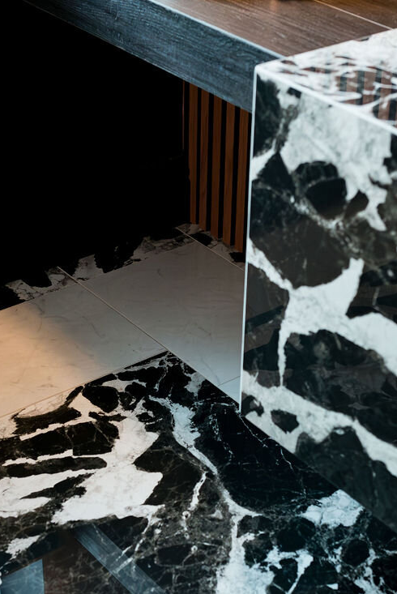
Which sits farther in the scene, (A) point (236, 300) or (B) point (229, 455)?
(A) point (236, 300)

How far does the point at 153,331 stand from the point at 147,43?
657 millimetres

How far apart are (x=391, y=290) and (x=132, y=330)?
1.02m

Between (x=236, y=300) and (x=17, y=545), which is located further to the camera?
(x=236, y=300)

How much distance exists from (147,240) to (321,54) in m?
1.15

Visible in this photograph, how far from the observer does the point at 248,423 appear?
2.12 meters

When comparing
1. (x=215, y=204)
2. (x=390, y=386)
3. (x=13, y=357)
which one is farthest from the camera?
(x=215, y=204)

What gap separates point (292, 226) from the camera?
1583 millimetres

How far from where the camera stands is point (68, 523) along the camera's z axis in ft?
6.06

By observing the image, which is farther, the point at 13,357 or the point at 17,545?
the point at 13,357

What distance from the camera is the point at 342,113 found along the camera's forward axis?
4.74 ft

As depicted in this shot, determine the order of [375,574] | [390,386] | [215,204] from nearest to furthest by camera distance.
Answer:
1. [390,386]
2. [375,574]
3. [215,204]

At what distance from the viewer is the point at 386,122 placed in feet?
4.59

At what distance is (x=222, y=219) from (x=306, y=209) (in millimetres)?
1158

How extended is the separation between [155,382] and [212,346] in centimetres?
18

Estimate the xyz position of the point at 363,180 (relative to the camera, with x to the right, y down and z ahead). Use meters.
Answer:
(0.22, -0.15, 1.44)

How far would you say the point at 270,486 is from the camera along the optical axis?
195 centimetres

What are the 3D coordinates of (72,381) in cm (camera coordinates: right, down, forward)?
(-26, 17, 221)

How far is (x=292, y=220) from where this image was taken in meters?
1.58

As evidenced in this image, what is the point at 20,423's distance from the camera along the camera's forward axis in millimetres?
2081

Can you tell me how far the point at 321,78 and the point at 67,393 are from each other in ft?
2.98

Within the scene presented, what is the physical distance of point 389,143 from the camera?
1.39 m

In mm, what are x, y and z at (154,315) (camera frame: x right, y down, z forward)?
(-98, 42, 2430)
